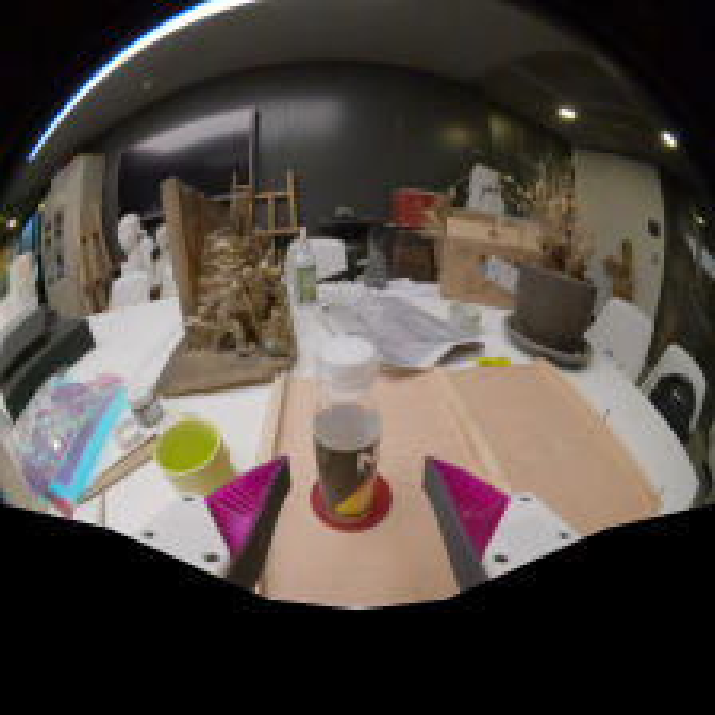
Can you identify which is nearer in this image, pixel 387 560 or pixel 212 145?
pixel 387 560

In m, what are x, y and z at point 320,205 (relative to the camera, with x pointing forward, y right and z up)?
(2.099, -0.325, 1.267)

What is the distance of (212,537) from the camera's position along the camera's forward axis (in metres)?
0.068

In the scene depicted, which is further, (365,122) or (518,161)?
(518,161)

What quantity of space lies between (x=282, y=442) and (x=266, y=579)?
0.193 meters

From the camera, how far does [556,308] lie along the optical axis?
48.6 centimetres

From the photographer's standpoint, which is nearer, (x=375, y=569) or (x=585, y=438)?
(x=375, y=569)

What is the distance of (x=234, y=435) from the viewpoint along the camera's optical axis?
359 mm

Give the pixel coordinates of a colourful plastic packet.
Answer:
(71, 432)

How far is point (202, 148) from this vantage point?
1.532m

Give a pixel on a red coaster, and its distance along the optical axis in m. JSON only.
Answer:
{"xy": [352, 528], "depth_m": 0.245}

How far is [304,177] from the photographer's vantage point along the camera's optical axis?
1.949 meters

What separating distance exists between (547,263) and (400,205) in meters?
1.649

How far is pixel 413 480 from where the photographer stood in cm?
30.2

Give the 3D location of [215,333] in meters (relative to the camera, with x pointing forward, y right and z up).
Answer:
(0.481, -0.274, 0.043)

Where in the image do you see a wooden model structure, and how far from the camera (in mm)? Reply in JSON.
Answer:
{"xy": [231, 295], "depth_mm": 442}

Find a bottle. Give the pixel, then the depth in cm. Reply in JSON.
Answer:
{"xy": [346, 432], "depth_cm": 18.5}

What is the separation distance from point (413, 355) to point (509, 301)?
1.698 feet

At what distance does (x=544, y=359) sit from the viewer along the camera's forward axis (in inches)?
20.97

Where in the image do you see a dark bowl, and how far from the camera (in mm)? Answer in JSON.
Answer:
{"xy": [553, 308], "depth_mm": 492}

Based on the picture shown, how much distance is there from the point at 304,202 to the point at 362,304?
69.99 inches

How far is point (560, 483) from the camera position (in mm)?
265

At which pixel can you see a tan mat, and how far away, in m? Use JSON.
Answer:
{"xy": [480, 432], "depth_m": 0.346}
